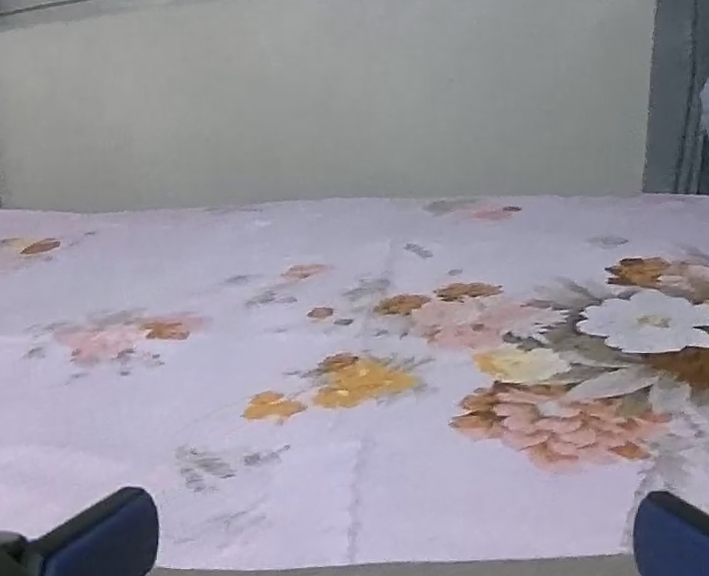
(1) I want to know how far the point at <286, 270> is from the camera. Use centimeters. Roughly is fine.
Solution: 72 centimeters
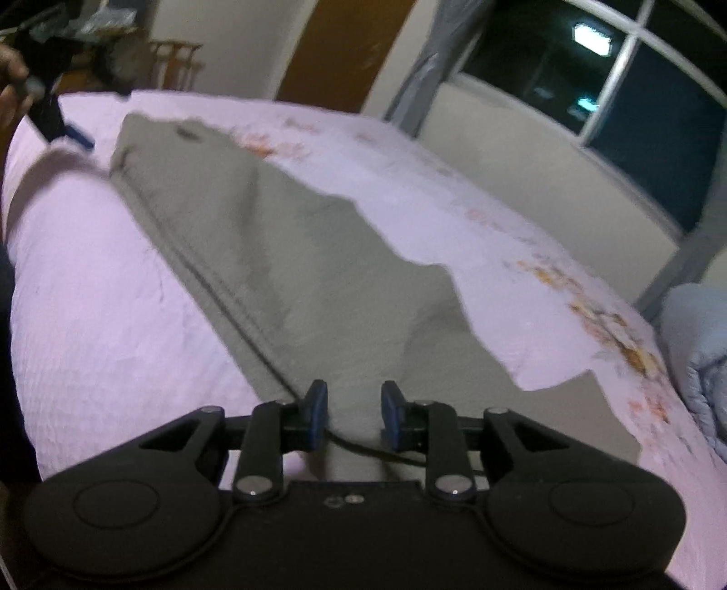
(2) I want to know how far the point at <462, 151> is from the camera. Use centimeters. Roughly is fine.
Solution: 160 centimeters
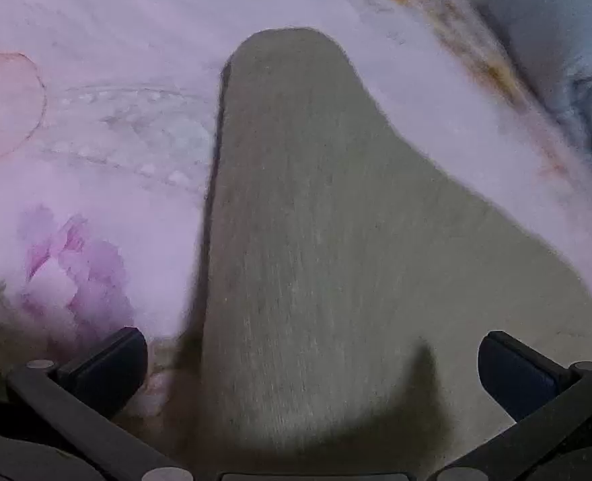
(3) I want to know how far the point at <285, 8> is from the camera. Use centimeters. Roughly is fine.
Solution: 30 centimeters
